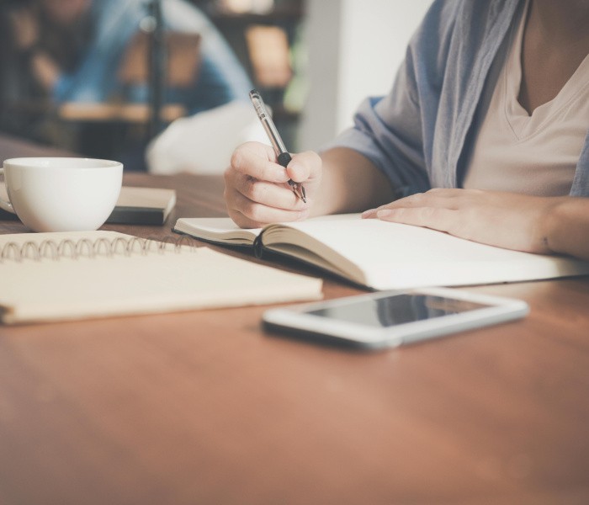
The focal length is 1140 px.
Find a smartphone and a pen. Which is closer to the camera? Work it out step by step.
Smartphone: at (394, 316), depth ≈ 65.6 cm
Pen: at (275, 140), depth ≈ 92.2 cm
Depths: 65.6 < 92.2
Closer: smartphone
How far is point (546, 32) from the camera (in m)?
1.063
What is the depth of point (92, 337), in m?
0.638
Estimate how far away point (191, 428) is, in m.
0.545
